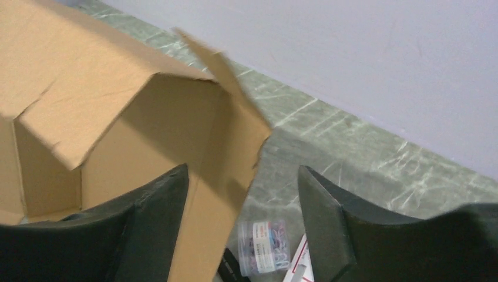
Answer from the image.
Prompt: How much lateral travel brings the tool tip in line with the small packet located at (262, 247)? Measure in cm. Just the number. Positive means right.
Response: 1.5

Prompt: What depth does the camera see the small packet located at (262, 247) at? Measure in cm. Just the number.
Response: 27.0

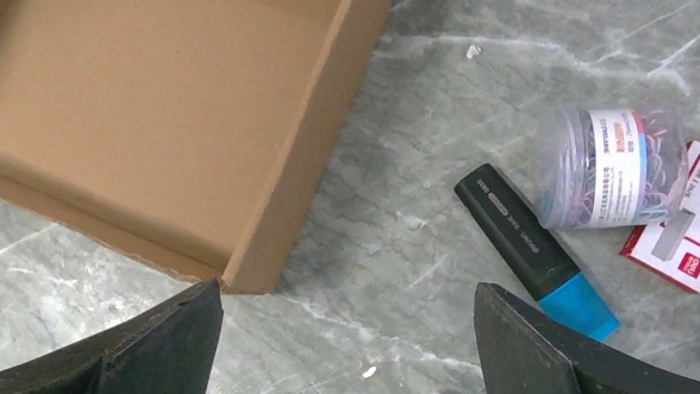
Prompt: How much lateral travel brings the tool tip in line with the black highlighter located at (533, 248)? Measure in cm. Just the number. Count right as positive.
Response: 8.9

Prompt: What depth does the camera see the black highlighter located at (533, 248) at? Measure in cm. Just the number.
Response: 25.9

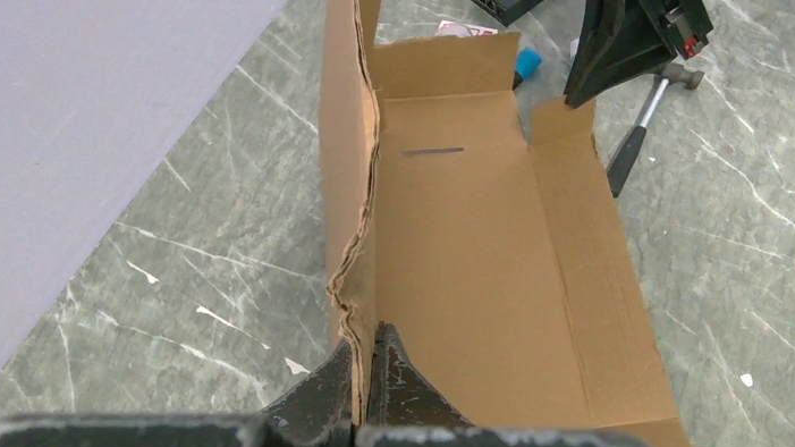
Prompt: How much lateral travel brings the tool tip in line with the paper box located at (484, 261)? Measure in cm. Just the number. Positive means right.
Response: 7.8

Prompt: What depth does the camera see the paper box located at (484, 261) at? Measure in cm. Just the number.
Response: 41.3

